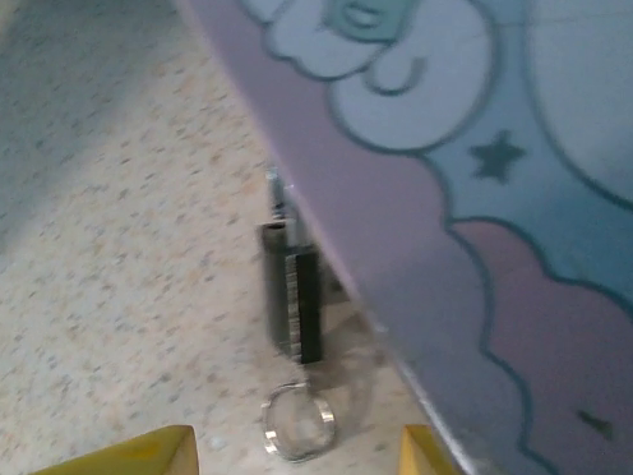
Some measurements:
> From where the camera stands, is the spot at pixel <312, 393> or the spot at pixel <220, 1> closer?
The spot at pixel <220, 1>
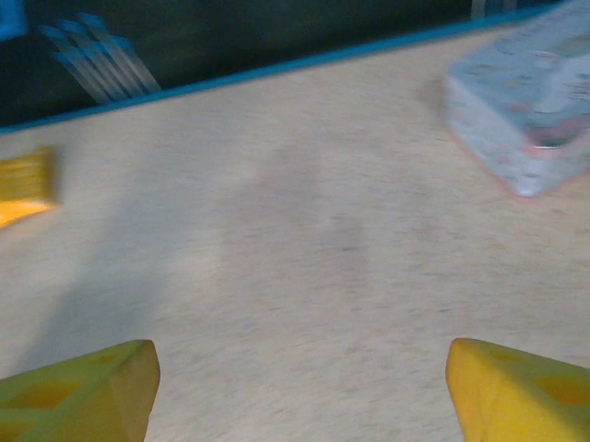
> From where the camera stands, is the spot at pixel <244, 43> or the spot at pixel <400, 300> closer?
The spot at pixel <400, 300>
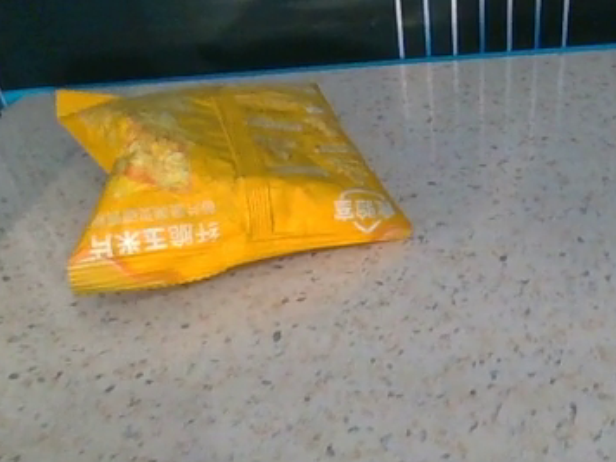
> From where the camera stands, is the spot at pixel <314, 400> or the spot at pixel <218, 97> closer?
The spot at pixel <314, 400>
